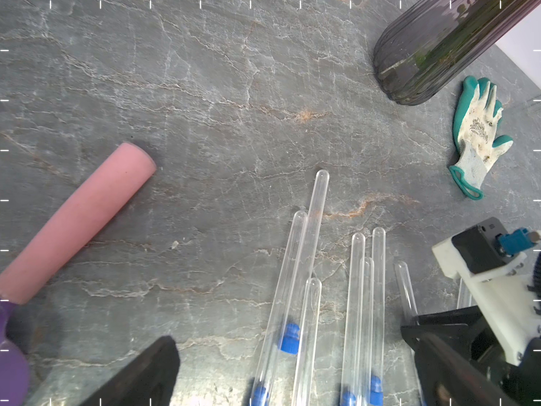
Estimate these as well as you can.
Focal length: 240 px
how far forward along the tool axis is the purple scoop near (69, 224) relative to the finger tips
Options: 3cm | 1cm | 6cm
6cm

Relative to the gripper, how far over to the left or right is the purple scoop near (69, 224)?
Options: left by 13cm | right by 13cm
left by 13cm

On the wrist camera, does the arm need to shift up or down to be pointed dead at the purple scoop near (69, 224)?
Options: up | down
up

